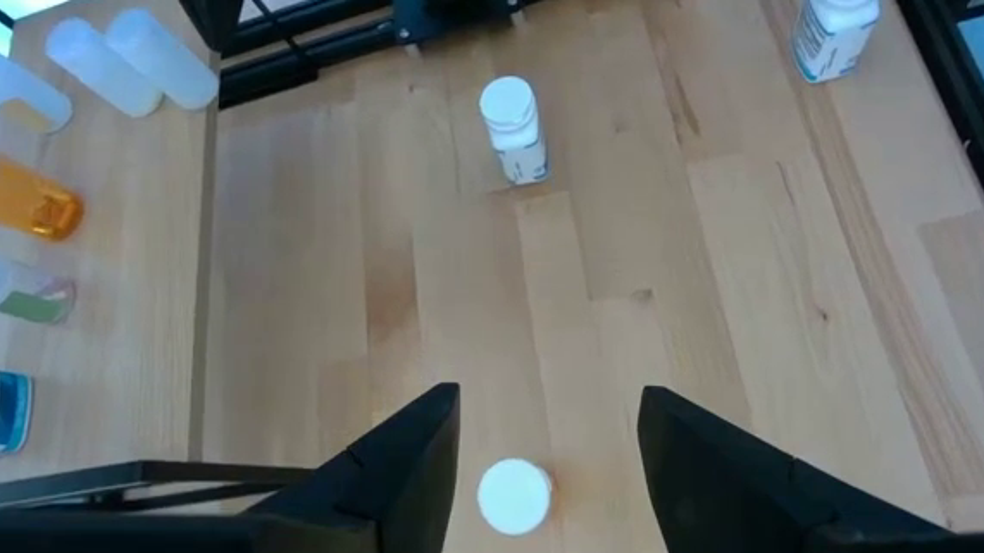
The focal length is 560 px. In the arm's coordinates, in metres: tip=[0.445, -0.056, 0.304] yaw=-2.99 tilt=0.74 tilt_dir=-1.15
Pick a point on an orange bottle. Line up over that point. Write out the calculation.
Orange bottle: pixel (16, 198)
Spot straight below the gripper: (622, 492)
Gap right in the picture ≈ -0.358 m
Gap up in the picture ≈ 0.173 m
Picture right, in the arm's axes = (cos(yaw), sin(yaw)) = (cos(-2.99), sin(-2.99)) = (-0.989, -0.151)
Picture up, in the arm's axes = (-sin(yaw), cos(yaw)) = (0.151, -0.989)
Move = gap right × picture right + gap up × picture up = -0.358 × (-0.989, -0.151) + 0.173 × (0.151, -0.989) = (0.380, -0.117) m
New position = tip + move = (0.445, -0.056) + (0.380, -0.117) = (0.825, -0.173) m
Length of the move = √(0.380² + (-0.117)²) = 0.398 m
Lined up before the move (within 0.02 m)? 0.398 ≥ 0.02, so no
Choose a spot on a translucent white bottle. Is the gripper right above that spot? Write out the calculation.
Translucent white bottle: pixel (145, 43)
Spot straight below the gripper: (622, 492)
Gap right in the picture ≈ -0.258 m
Gap up in the picture ≈ 0.254 m
Picture right, in the arm's axes = (cos(yaw), sin(yaw)) = (cos(-2.99), sin(-2.99)) = (-0.989, -0.151)
Picture up, in the arm's axes = (-sin(yaw), cos(yaw)) = (0.151, -0.989)
Move = gap right × picture right + gap up × picture up = -0.258 × (-0.989, -0.151) + 0.254 × (0.151, -0.989) = (0.294, -0.212) m
New position = tip + move = (0.445, -0.056) + (0.294, -0.212) = (0.739, -0.268) m
Length of the move = √(0.294² + (-0.212)²) = 0.362 m
Lined up (within 0.02 m)? 0.362 ≥ 0.02, so no
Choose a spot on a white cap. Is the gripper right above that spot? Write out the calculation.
White cap: pixel (514, 490)
Spot straight below the gripper: (622, 492)
Gap right in the picture ≈ -0.063 m
Gap up in the picture ≈ -0.002 m
Picture right, in the arm's axes = (cos(yaw), sin(yaw)) = (cos(-2.99), sin(-2.99)) = (-0.989, -0.151)
Picture up, in the arm's axes = (-sin(yaw), cos(yaw)) = (0.151, -0.989)
Move = gap right × picture right + gap up × picture up = -0.063 × (-0.989, -0.151) + (-0.002) × (0.151, -0.989) = (0.062, 0.011) m
New position = tip + move = (0.445, -0.056) + (0.062, 0.011) = (0.507, -0.045) m
Length of the move = √(0.062² + 0.011²) = 0.063 m
Lined up (within 0.02 m)? 0.063 ≥ 0.02, so no
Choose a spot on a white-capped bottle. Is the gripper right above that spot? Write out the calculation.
White-capped bottle: pixel (834, 24)
Spot straight below the gripper: (622, 492)
Gap right in the picture ≈ 0.174 m
Gap up in the picture ≈ 0.307 m
Picture right, in the arm's axes = (cos(yaw), sin(yaw)) = (cos(-2.99), sin(-2.99)) = (-0.989, -0.151)
Picture up, in the arm's axes = (-sin(yaw), cos(yaw)) = (0.151, -0.989)
Move = gap right × picture right + gap up × picture up = 0.174 × (-0.989, -0.151) + 0.307 × (0.151, -0.989) = (-0.126, -0.330) m
New position = tip + move = (0.445, -0.056) + (-0.126, -0.330) = (0.319, -0.386) m
Length of the move = √((-0.126)² + (-0.330)²) = 0.353 m
Lined up (within 0.02 m)? 0.353 ≥ 0.02, so no
